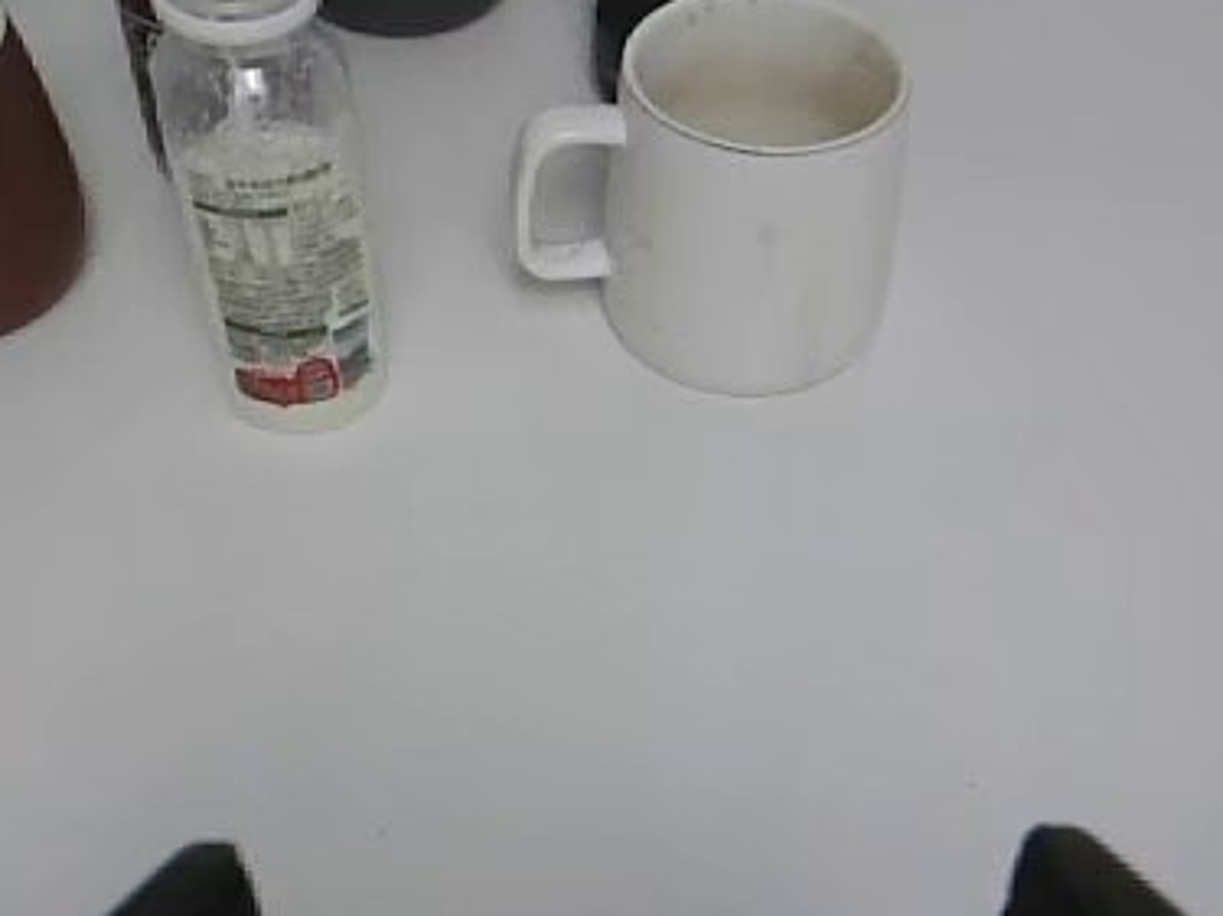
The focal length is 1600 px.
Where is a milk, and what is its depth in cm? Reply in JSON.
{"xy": [265, 171], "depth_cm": 39.4}
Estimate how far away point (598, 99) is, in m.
0.57
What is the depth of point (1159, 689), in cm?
42.4
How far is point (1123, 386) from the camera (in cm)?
49.2
